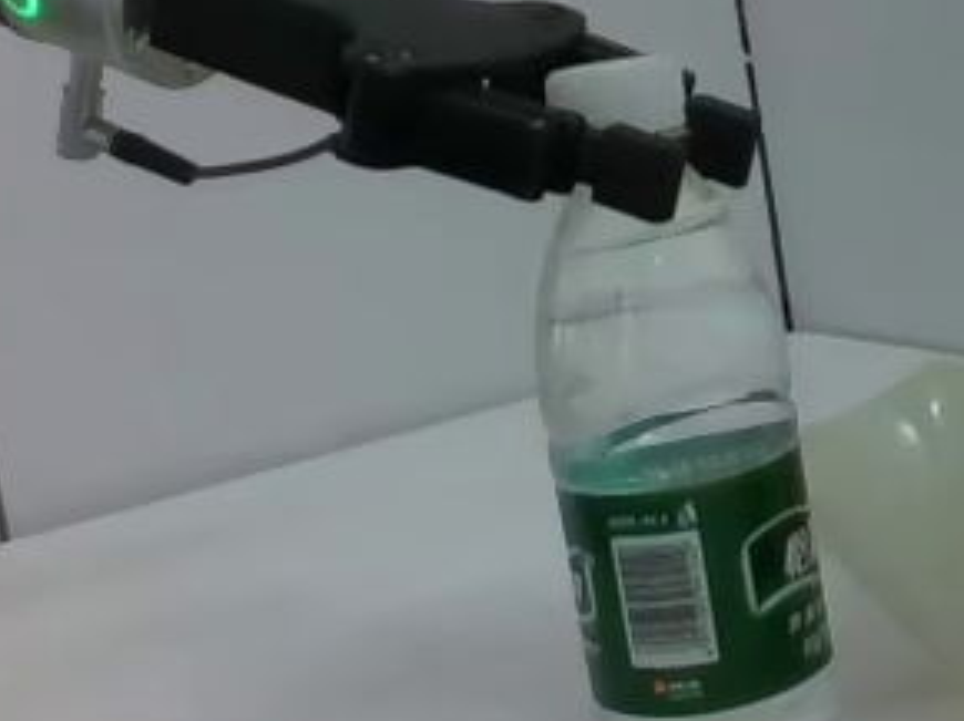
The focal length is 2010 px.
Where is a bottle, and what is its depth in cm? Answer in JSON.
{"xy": [669, 410], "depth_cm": 45.6}
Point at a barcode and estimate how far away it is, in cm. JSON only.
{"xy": [663, 576], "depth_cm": 45.5}
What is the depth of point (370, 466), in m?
0.899
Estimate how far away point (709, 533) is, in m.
0.454
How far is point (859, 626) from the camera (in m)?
0.608
